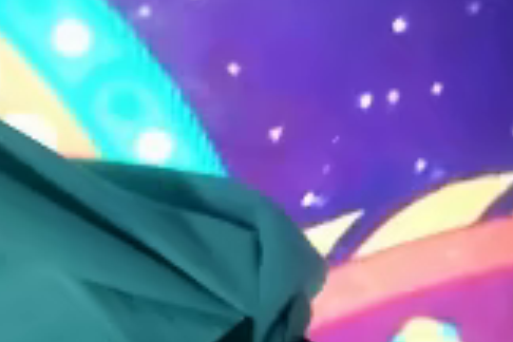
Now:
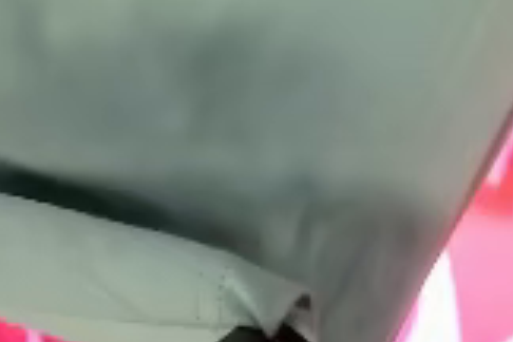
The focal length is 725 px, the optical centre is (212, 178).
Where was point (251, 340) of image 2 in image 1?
on the gripper
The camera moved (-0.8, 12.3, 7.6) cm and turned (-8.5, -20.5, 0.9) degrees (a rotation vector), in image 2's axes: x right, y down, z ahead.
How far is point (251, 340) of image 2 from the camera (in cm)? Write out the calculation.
Same point in image 1: it moves with the camera, so can't triangulate
Depth ≈ 14.0 cm
